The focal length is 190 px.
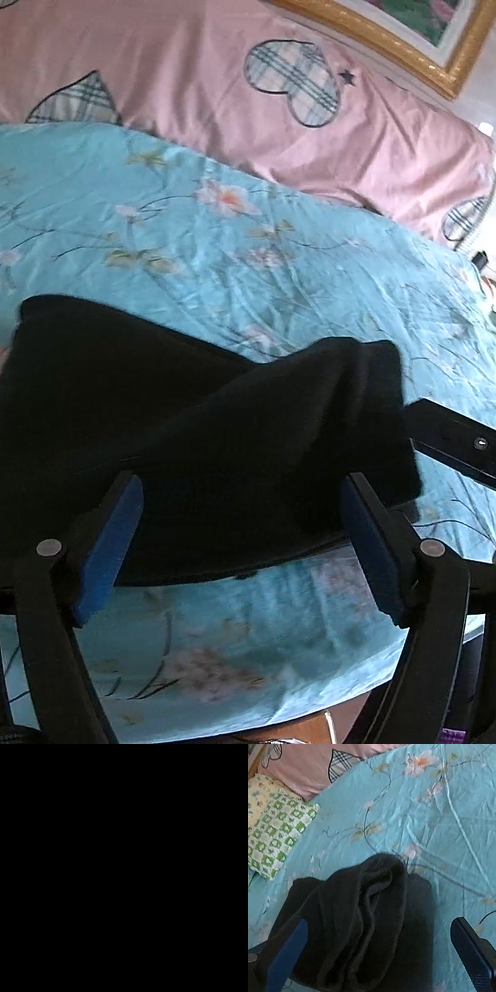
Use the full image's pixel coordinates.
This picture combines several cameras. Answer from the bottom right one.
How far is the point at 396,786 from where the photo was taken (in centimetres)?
42.6

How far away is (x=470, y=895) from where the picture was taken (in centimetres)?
15.5

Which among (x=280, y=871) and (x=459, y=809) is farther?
(x=280, y=871)

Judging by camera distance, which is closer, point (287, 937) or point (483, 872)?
point (287, 937)

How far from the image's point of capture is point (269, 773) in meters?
0.698

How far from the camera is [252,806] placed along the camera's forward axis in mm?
673

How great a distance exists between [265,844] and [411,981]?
2.224 feet

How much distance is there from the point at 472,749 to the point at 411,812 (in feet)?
0.681

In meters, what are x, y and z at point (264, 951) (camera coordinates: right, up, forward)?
(-0.049, -0.038, 0.070)

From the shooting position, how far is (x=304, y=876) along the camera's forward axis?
0.444 meters

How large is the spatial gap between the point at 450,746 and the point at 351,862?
37.3cm

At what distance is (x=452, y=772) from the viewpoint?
0.306 metres

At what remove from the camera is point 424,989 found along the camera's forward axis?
0.113 m

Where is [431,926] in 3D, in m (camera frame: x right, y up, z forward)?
(0.049, -0.049, 0.147)

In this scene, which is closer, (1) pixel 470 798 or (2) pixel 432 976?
(2) pixel 432 976

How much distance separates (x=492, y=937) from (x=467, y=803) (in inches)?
7.52

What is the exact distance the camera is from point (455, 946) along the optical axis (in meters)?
0.097

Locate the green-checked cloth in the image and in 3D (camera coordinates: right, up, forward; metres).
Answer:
(279,838), at (-0.344, 0.108, 0.637)
